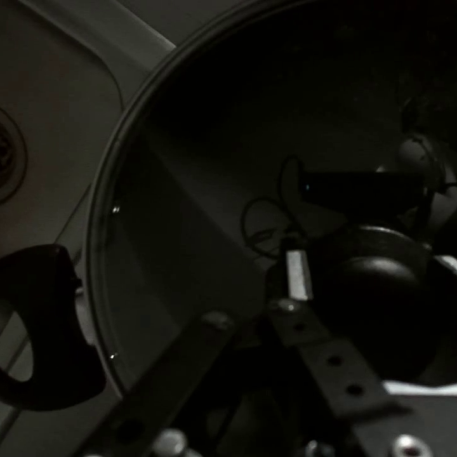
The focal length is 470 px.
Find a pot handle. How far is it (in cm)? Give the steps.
Location: (30, 278)
Opposite edges: (4, 257), (44, 410)
Size in the image = sqrt((44 - 4)^2 + (410 - 257)^2) = 158 px
Real size ≈ 8.0 cm
Distance from the camera = focal length * real size / size in the image = 470 * 8.0 / 158 = 23.8 cm
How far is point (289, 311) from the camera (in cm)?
12.3
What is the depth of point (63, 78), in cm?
48.5
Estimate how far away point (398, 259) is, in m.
0.164
